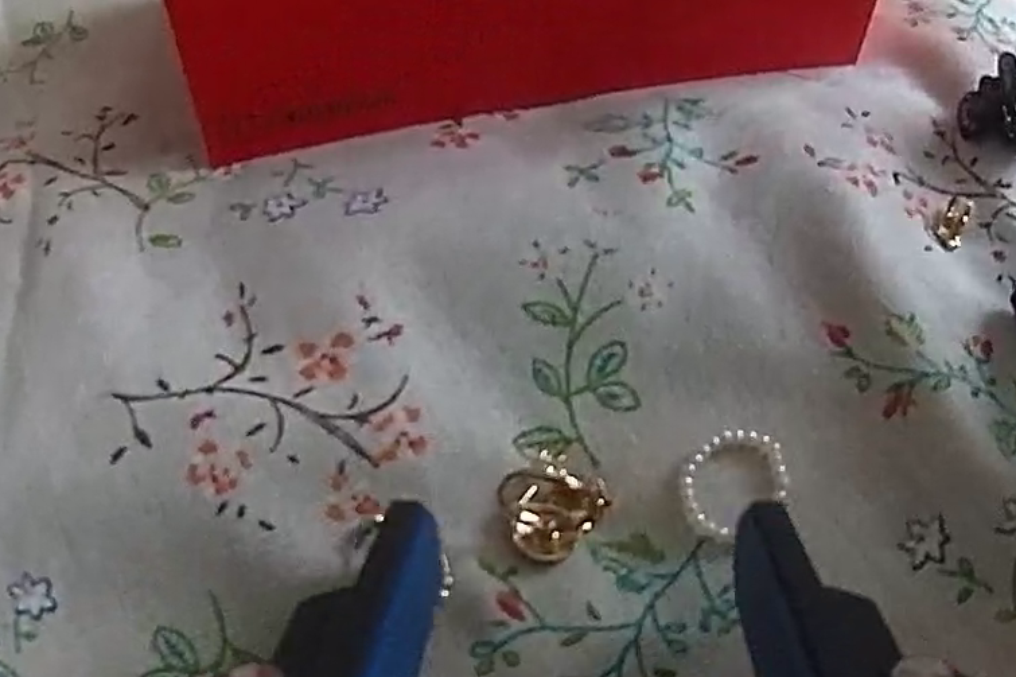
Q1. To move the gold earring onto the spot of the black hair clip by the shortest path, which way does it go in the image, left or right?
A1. Right

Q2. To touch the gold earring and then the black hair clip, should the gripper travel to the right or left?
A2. Right

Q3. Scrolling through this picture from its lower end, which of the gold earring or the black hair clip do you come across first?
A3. The gold earring

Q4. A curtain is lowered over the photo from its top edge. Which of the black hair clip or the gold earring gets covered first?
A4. The black hair clip

